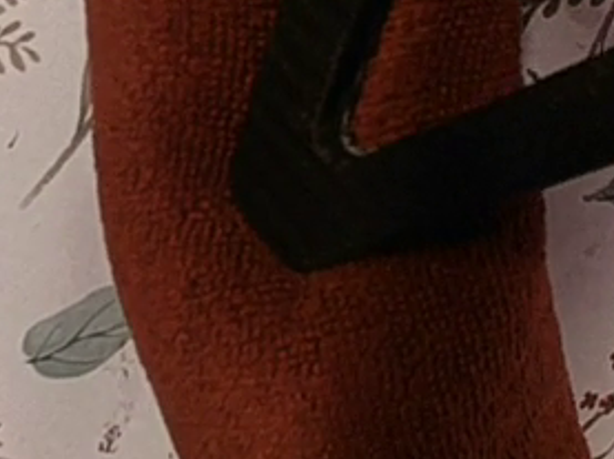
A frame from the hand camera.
The camera sees point (96, 457) at a depth of 125 mm.
By my estimate, point (145, 120) is 92 mm from the camera.
Point (120, 360) and point (568, 258) sit about 85 mm from each other.
Point (395, 162) is at a depth of 77 mm.
